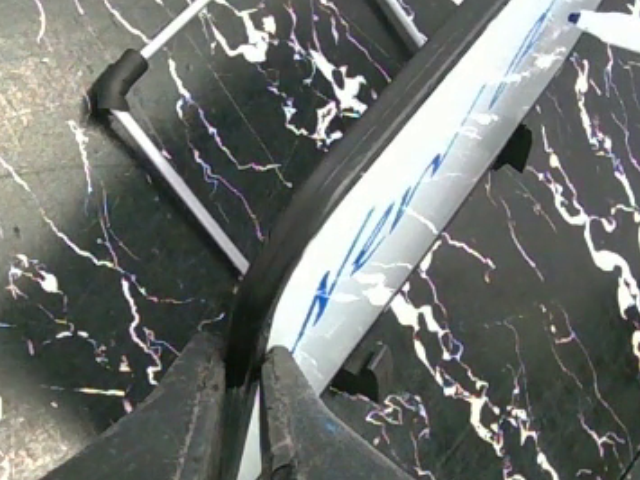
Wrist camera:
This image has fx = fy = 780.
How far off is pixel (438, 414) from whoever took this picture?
From the lens, pixel (438, 414) is about 0.380 m away.
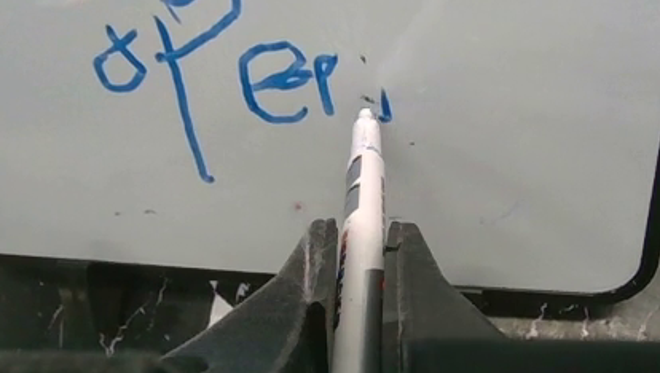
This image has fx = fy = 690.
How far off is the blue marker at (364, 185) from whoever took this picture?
From the lens, the blue marker at (364, 185) is about 0.164 m away.
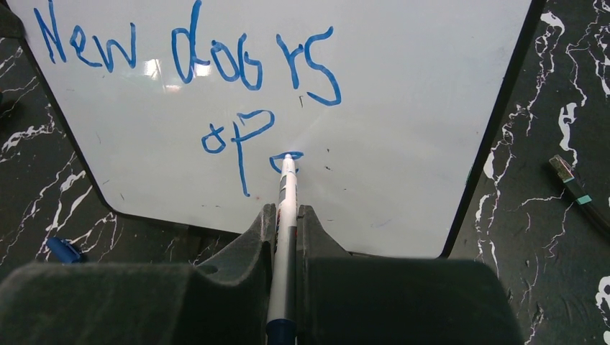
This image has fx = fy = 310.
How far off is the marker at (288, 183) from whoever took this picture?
From the lens, the marker at (288, 183) is about 0.169 m away.
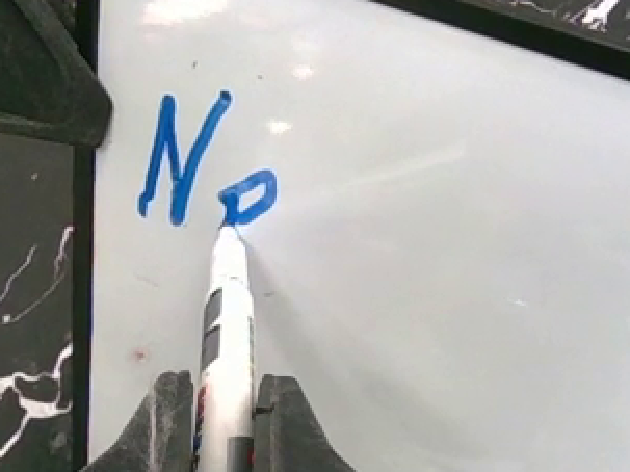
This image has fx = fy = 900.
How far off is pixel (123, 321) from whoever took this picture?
From the lens, pixel (123, 321) is about 0.229 m away.
